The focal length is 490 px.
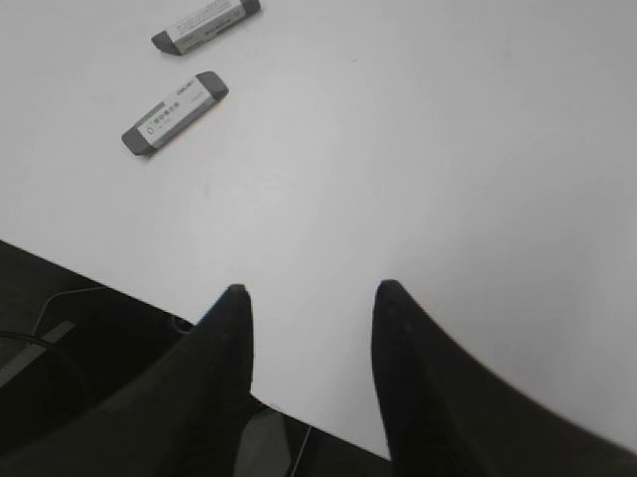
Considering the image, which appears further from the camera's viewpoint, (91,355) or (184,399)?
(91,355)

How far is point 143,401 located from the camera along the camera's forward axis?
7.1 cm

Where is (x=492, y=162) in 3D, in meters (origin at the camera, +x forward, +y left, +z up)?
(0.267, -0.094, 0.032)

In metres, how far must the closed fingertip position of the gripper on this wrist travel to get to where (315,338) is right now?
0.15

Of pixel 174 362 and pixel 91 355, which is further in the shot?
pixel 91 355

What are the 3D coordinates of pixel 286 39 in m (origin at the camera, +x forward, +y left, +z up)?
(0.282, 0.020, 0.104)

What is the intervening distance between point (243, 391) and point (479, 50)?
0.24 metres

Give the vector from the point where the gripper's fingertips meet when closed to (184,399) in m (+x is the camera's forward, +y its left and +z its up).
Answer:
(-0.049, 0.019, -0.001)

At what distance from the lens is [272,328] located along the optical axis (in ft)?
0.86

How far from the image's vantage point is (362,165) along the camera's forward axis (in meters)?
0.27

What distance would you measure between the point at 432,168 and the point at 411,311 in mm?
179

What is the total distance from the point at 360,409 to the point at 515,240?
0.397 ft

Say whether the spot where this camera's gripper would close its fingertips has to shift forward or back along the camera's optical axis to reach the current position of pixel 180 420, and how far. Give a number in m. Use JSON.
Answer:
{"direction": "back", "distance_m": 0.055}

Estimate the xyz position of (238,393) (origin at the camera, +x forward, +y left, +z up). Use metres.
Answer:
(0.101, 0.017, -0.036)

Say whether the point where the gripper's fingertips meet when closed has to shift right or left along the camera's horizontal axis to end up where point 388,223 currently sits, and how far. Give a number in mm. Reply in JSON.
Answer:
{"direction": "right", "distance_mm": 38}

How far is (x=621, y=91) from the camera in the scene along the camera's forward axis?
0.886 feet

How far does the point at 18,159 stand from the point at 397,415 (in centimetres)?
27.0

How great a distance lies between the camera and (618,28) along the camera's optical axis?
0.905ft

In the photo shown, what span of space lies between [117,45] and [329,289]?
7.35 inches

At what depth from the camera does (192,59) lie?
282mm

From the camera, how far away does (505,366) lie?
0.837 ft

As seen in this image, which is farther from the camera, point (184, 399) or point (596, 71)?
point (596, 71)

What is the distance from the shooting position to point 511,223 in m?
0.26

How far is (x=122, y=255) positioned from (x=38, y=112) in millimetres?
97

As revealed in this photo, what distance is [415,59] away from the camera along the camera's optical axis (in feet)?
0.91
